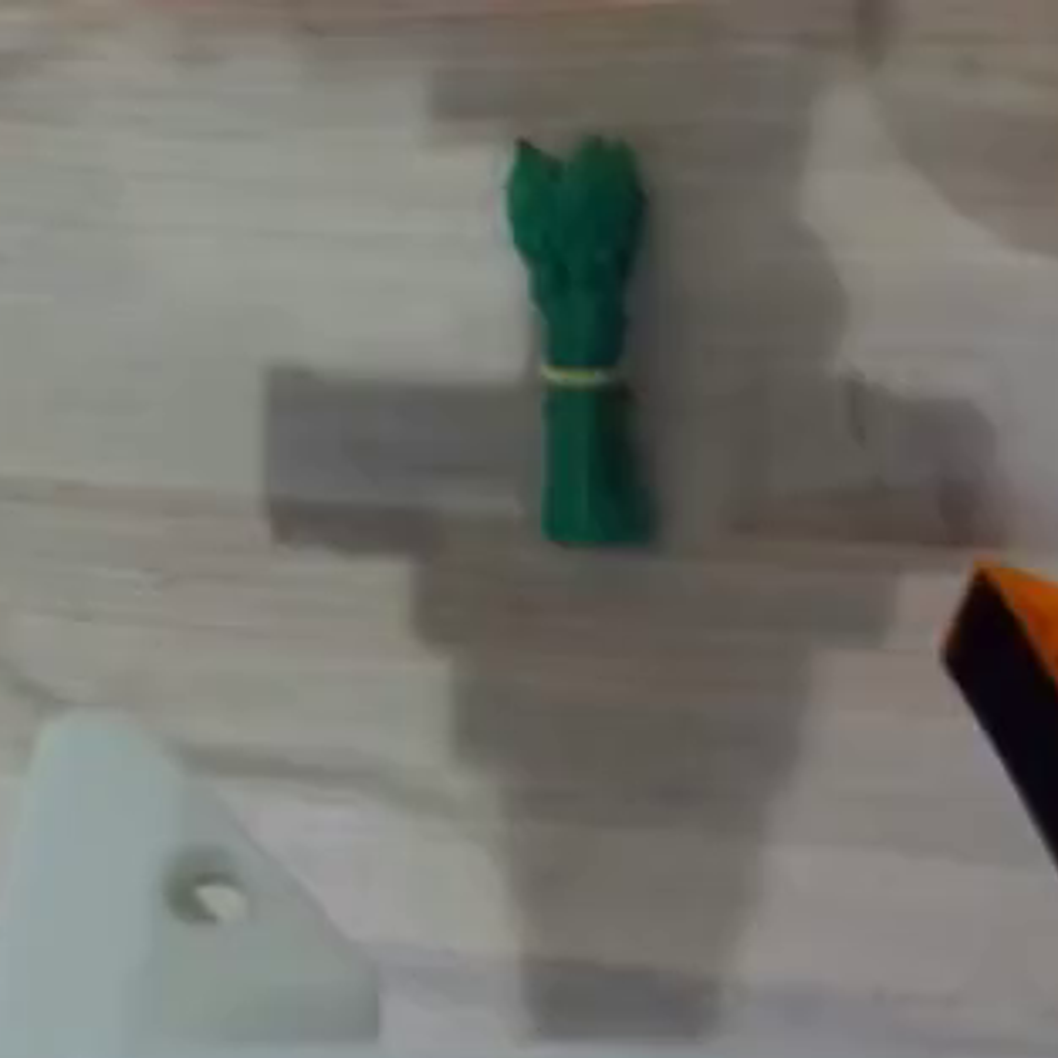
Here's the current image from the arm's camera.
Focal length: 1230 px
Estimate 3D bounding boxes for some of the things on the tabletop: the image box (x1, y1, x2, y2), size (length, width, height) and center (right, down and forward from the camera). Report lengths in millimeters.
green thread bundle: [507, 139, 652, 548], [99, 32, 28], [13, -44, 321] mm

